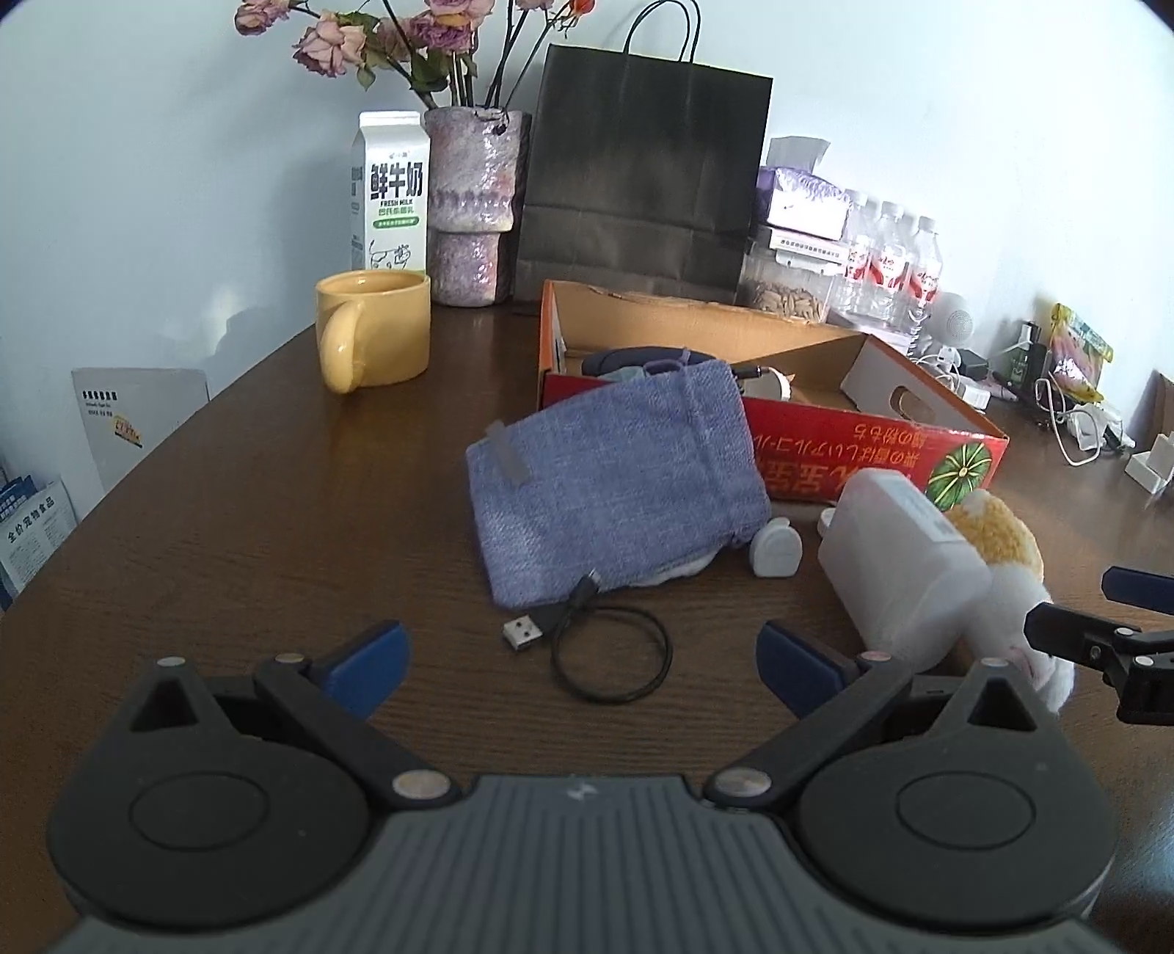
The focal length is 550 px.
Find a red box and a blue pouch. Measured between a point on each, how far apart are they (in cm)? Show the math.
Red box: at (880, 448), depth ≈ 29.8 cm
Blue pouch: at (613, 483), depth ≈ 25.9 cm
Gap in the image plane ≈ 16.8 cm
Depth gap = 29.8 - 25.9 = 3.9 cm
Straight-line distance = √(gap in the image plane² + depth gap²) = √(16.8² + 3.9²) = 17.2 cm
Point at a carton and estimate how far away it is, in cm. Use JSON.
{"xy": [388, 191], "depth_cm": 48.2}
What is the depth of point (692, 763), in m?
0.17
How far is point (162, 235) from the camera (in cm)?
62.9
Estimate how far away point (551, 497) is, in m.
0.25
